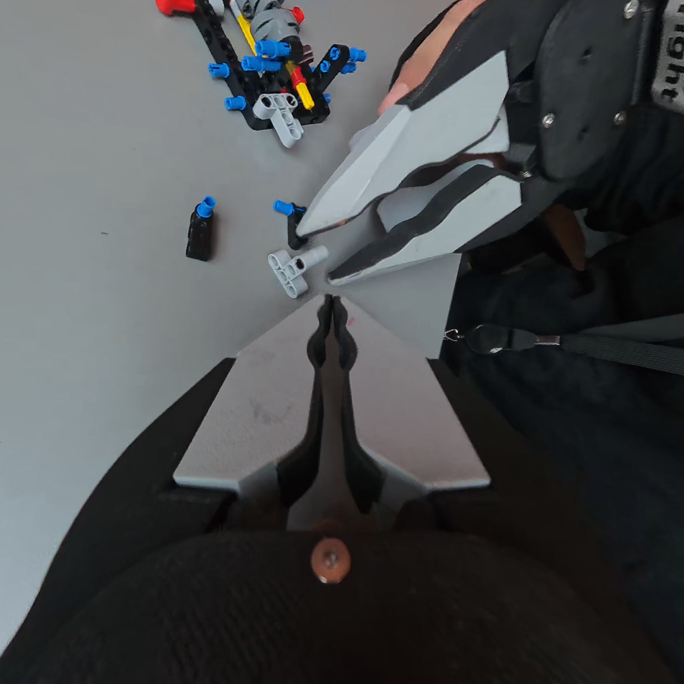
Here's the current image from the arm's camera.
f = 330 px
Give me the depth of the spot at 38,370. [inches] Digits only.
4.0

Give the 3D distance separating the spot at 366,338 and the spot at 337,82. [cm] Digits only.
20.1

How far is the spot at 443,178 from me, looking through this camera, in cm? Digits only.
18.3

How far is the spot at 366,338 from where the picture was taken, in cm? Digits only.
10.4

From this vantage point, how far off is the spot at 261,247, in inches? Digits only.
6.2

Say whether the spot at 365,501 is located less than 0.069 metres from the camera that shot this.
No

